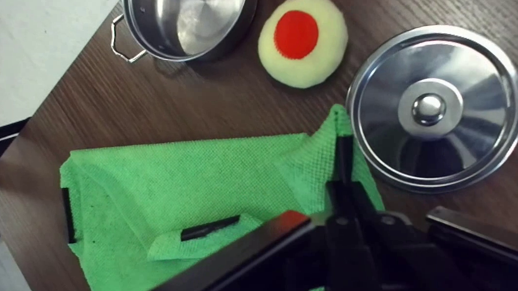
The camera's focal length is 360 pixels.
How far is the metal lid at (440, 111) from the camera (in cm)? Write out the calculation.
Actual span: about 9.7 cm
Endpoints: (401, 33), (475, 182)
Apparent span = sqrt((475 - 401)^2 + (182 - 33)^2) = 166 px
Distance from the camera = focal length * actual span / apparent span = 360 * 9.7 / 166 = 21.0 cm
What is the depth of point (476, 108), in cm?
20.3
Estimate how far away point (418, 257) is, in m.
0.101
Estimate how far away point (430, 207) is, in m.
0.218
